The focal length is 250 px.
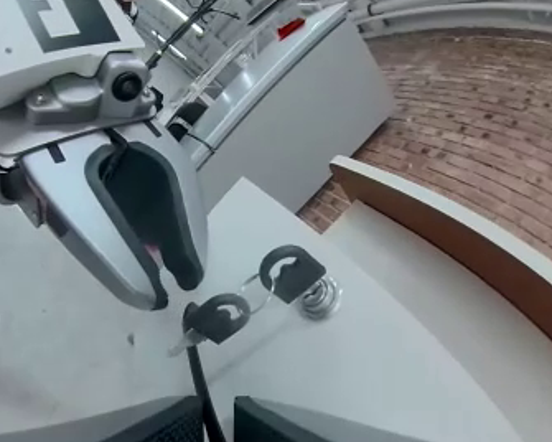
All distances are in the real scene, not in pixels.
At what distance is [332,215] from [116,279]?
1175 mm

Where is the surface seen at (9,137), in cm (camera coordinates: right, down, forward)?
(-12.3, -4.9, 7.9)

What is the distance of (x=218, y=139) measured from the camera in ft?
3.15

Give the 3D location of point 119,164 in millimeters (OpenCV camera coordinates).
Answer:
(-94, -39, 137)

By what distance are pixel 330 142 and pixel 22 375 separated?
1395mm

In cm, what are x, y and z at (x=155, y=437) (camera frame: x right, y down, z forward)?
(-3.4, 6.5, 5.2)

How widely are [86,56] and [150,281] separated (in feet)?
0.41

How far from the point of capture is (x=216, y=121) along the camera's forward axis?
1.01 metres

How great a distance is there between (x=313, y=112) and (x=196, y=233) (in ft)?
3.55

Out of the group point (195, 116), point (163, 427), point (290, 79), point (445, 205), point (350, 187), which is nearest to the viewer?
point (163, 427)

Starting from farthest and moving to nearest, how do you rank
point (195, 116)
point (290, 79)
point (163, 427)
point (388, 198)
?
point (195, 116) → point (290, 79) → point (388, 198) → point (163, 427)

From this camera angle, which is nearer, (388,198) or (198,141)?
(388,198)

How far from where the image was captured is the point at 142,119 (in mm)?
146

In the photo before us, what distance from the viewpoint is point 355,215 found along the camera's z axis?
0.31m

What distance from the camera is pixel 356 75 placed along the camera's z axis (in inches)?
43.59

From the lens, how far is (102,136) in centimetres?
11.9

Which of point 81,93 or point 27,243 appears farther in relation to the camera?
point 27,243

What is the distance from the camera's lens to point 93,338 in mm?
580

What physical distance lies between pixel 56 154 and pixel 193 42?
7669 mm

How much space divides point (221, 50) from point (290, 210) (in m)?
6.11

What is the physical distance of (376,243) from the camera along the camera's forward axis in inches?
10.68

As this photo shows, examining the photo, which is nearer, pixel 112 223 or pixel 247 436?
pixel 247 436

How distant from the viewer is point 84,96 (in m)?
0.11
